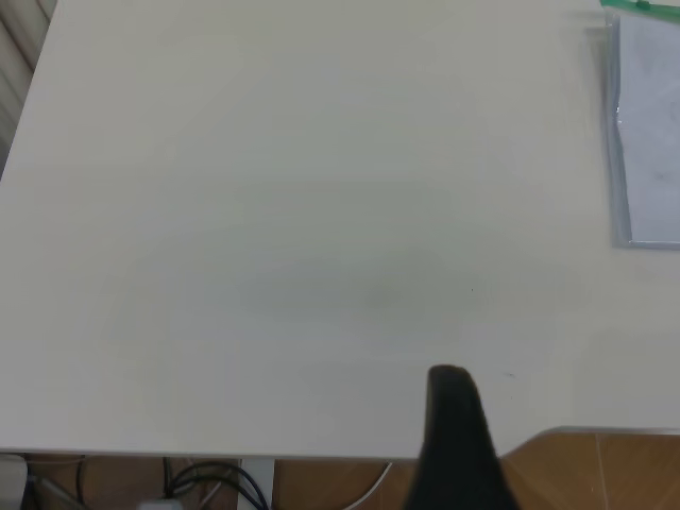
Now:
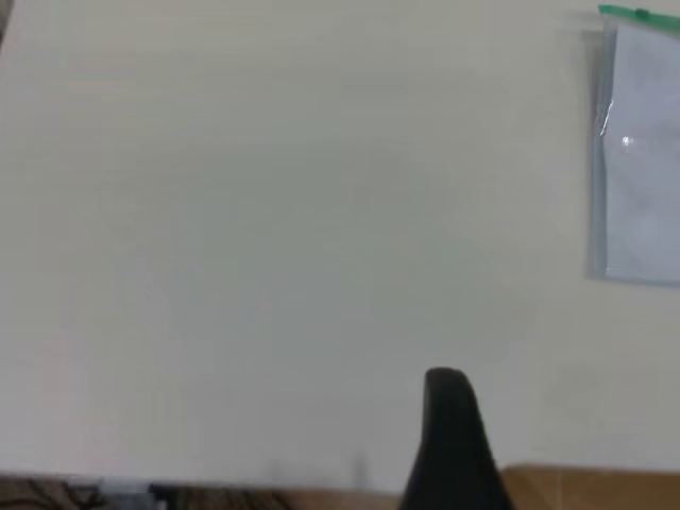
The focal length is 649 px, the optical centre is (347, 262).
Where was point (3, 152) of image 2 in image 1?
[37, 163]
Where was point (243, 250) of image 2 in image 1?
[267, 239]
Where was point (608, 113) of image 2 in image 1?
[619, 98]
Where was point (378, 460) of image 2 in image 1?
[411, 435]
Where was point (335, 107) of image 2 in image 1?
[351, 108]
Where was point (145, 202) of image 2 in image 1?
[171, 200]
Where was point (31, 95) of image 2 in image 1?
[64, 112]
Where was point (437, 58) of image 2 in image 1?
[447, 60]
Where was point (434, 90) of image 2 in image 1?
[446, 88]
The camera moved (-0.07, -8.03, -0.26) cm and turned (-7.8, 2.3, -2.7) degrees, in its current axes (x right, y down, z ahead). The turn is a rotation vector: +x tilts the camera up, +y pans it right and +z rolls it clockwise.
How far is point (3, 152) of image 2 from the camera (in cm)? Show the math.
Same point in image 1: (37, 163)
Lens distortion: small
With the camera's turn undone = (37, 163) rotated by (7.8, -2.3, 2.7) degrees = (1, 51)
Disparity in y = 51 - 152 = -101 px
Pixels from centre = 51 - 262 = -211 px
Depth = (focal length × move down - pixels from centre × move ahead) / disparity = (649 × (-8.03) - (-211) × (-0.26)) / (-101) = (-5211.47 - 54.86) / (-101) = -5266.33 / (-101) = 52.1 cm
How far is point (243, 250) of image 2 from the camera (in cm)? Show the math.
Same point in image 1: (267, 239)
Lens distortion: small
With the camera's turn undone = (267, 239) rotated by (7.8, -2.3, 2.7) degrees = (242, 145)
Disparity in y = 145 - 250 = -105 px
Pixels from centre = 145 - 262 = -117 px
Depth = (focal length × move down - pixels from centre × move ahead) / disparity = (649 × (-8.03) - (-117) × (-0.26)) / (-105) = (-5211.47 - 30.42) / (-105) = -5241.89 / (-105) = 49.9 cm
